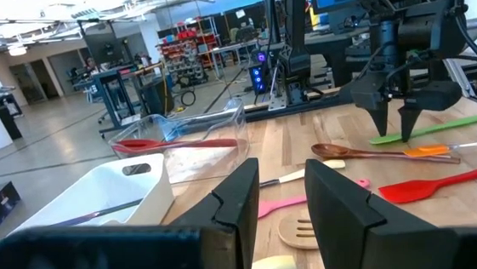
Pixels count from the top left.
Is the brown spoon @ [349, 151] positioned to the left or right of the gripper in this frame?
right
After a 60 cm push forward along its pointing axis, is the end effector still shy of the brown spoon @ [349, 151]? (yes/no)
No
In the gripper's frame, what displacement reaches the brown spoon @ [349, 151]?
Right 11.9 cm, down 11.7 cm, forward 25.6 cm
